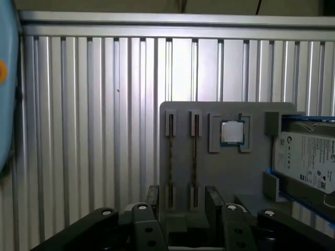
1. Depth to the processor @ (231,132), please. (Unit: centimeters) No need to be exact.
30
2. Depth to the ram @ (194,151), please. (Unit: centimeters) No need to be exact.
31
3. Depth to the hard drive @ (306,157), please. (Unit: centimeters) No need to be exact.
24
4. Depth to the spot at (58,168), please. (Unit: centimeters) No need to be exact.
32
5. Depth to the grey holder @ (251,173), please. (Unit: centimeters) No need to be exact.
32
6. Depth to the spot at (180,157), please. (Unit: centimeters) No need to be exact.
31
